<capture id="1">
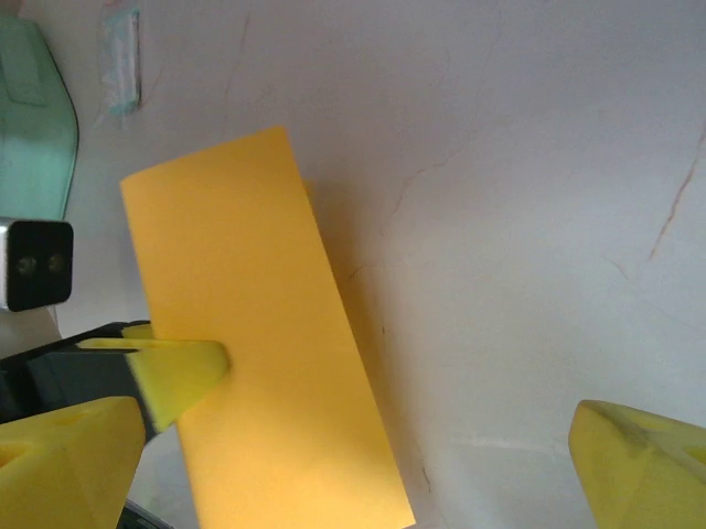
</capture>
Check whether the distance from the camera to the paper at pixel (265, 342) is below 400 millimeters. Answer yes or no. Yes.
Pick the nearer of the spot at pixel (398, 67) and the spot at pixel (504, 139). spot at pixel (504, 139)
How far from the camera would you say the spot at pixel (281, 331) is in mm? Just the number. 192
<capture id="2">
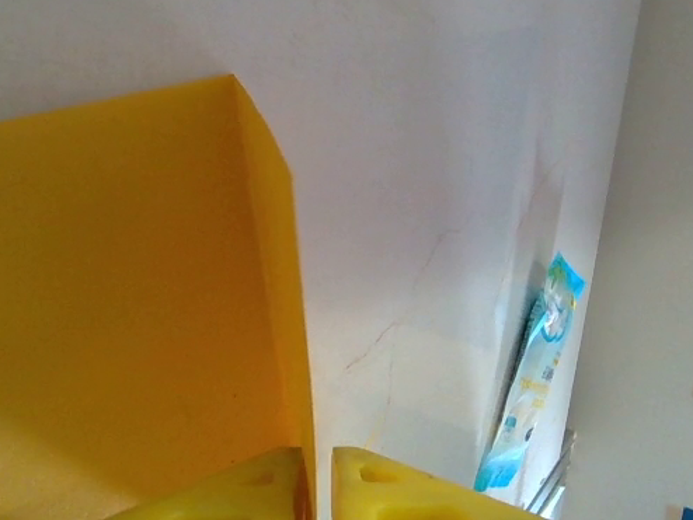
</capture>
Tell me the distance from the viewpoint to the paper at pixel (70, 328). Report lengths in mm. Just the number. 108
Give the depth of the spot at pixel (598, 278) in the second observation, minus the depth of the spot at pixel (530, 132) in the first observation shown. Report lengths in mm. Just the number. 500
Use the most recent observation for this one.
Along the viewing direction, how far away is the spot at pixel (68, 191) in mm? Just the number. 103
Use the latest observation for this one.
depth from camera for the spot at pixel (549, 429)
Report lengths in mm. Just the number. 553
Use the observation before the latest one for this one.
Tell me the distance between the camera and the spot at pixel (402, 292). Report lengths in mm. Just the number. 214
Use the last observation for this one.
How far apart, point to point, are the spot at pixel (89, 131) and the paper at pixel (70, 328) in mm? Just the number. 40
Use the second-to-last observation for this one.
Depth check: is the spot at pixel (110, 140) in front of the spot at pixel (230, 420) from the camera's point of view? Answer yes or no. No.
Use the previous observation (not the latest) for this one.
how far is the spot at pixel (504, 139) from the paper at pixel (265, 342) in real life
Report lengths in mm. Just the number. 132
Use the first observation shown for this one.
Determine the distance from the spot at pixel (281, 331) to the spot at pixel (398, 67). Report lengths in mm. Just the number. 133
